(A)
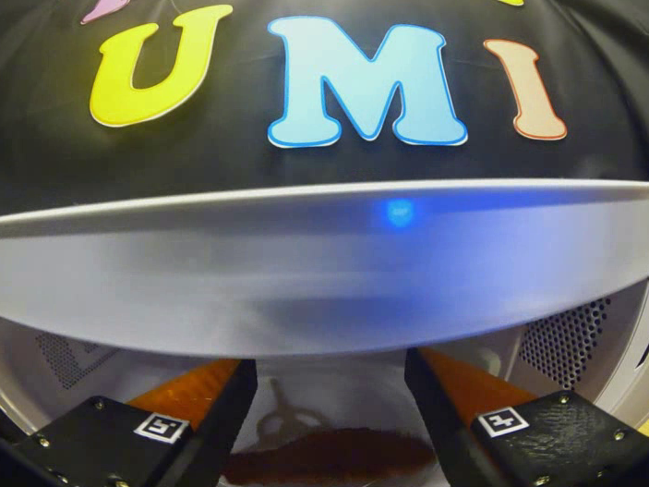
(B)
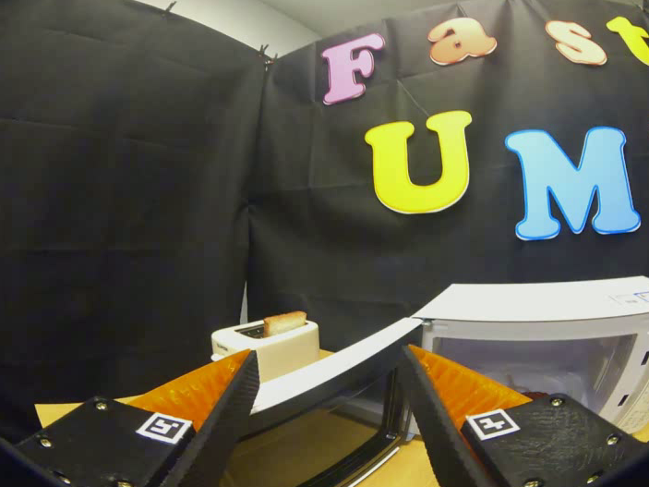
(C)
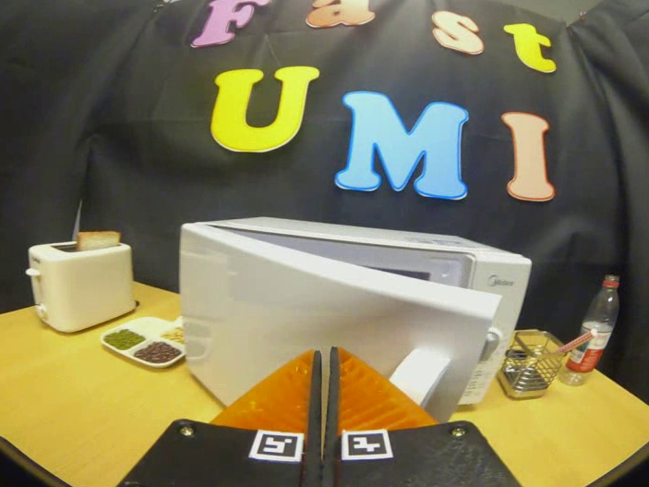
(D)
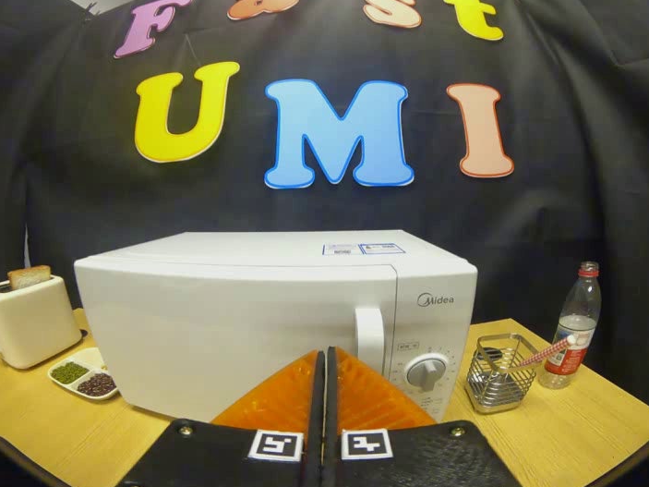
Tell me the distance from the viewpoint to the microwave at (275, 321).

22.7 cm.

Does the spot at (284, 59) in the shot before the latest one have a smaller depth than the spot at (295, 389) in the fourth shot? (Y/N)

N.

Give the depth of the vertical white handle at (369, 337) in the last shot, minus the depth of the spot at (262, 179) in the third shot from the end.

-83.5 cm.

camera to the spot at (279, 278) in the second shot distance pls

96.7 cm.

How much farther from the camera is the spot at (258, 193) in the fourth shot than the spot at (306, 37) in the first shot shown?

23.9 cm.

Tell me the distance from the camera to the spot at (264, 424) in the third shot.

8.2 cm.

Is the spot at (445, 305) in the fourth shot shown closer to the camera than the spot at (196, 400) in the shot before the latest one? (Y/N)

Y.

